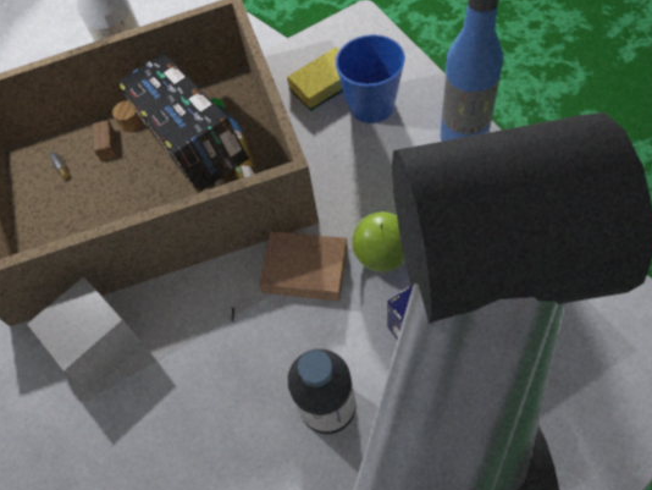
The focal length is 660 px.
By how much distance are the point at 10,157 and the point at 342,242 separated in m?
0.504

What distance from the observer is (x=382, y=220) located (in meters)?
0.734

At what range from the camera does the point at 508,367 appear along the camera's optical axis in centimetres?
29.6

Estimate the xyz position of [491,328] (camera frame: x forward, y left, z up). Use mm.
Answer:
(290, -70, -35)

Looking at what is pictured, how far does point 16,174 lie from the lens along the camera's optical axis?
890 millimetres

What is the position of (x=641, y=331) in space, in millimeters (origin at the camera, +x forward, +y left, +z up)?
(715, -325, -89)

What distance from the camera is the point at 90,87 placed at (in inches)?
34.60

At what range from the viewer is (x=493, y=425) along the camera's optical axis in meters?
0.304

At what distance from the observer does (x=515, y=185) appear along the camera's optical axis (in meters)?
0.273

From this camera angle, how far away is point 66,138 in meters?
0.912

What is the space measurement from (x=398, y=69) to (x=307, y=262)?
27.9 cm

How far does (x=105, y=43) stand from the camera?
2.724 ft

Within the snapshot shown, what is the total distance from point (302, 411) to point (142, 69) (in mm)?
483

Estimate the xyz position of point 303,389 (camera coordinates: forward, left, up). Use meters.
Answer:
(0.606, 0.021, -0.131)

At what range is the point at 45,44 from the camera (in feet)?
3.336
